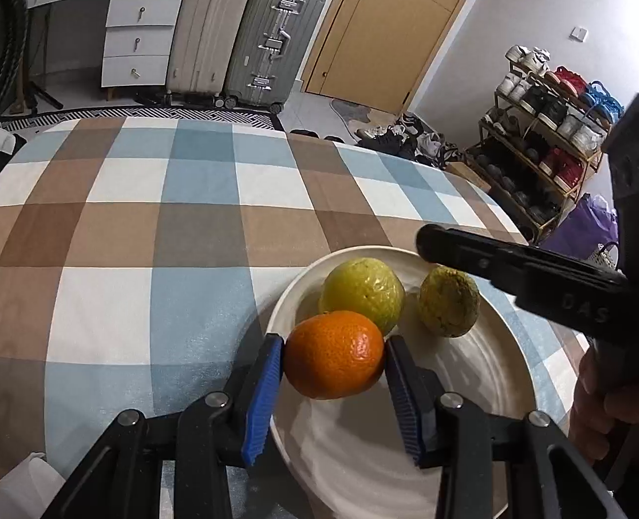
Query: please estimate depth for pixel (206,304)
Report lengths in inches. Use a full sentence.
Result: Looking through the camera, pixel (206,304) is about 6.6 in away.
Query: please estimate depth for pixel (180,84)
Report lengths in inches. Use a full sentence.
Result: Looking through the camera, pixel (180,84) is about 46.2 in away.
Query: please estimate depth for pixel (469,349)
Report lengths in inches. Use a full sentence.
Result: Looking through the camera, pixel (469,349) is about 8.1 in away.
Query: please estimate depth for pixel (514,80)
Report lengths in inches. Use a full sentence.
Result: Looking through the camera, pixel (514,80) is about 45.2 in away.
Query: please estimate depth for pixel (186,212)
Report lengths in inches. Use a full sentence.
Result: Looking through the camera, pixel (186,212) is about 8.2 in away.
